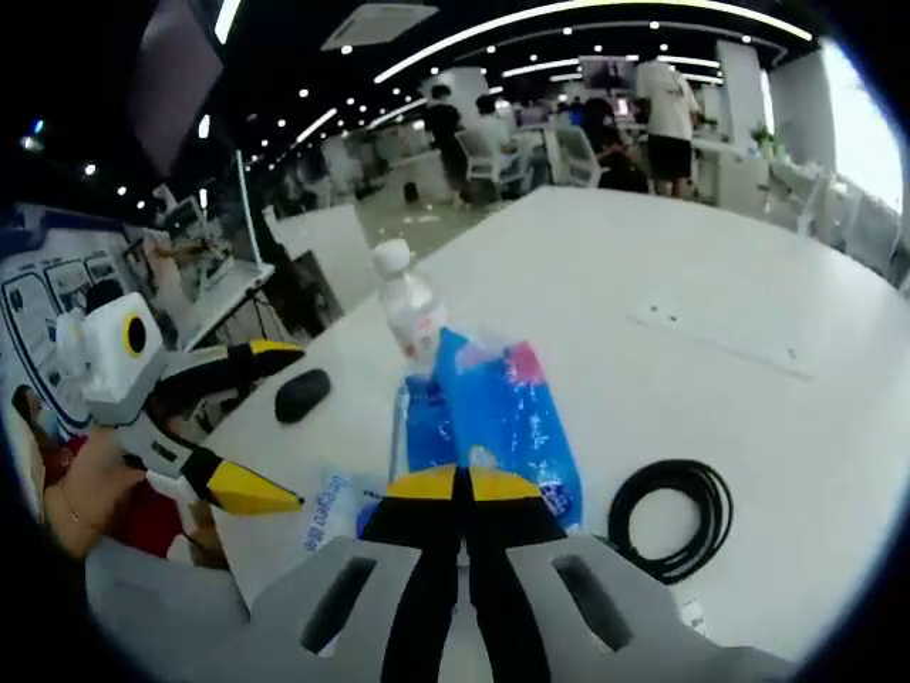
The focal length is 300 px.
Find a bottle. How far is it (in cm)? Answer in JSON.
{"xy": [413, 305], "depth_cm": 26.3}
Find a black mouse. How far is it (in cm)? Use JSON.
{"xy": [302, 392], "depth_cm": 36.6}
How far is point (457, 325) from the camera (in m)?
0.434
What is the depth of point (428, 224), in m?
3.558
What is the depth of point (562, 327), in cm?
37.2
